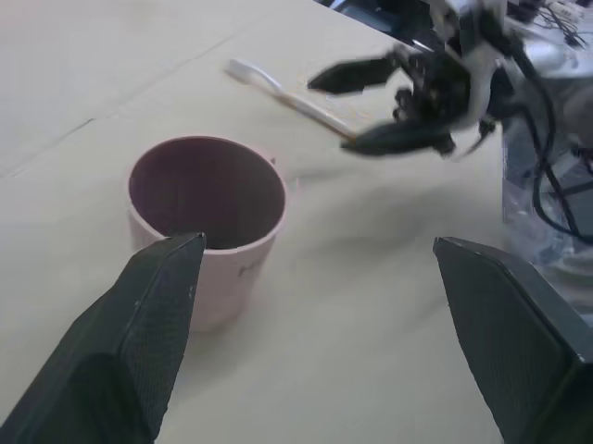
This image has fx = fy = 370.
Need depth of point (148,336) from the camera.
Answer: The picture puts point (148,336) at a depth of 6.5 centimeters.
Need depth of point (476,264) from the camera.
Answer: The picture puts point (476,264) at a depth of 8.1 centimeters.
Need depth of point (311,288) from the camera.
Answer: The picture puts point (311,288) at a depth of 26.5 centimeters.
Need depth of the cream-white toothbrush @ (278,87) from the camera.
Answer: The picture puts the cream-white toothbrush @ (278,87) at a depth of 41.6 centimeters.
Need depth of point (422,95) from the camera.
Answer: The picture puts point (422,95) at a depth of 28.0 centimeters.
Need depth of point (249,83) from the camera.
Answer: The picture puts point (249,83) at a depth of 41.5 centimeters.
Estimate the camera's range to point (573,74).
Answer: In camera coordinates, point (573,74) has a depth of 28.8 centimeters.
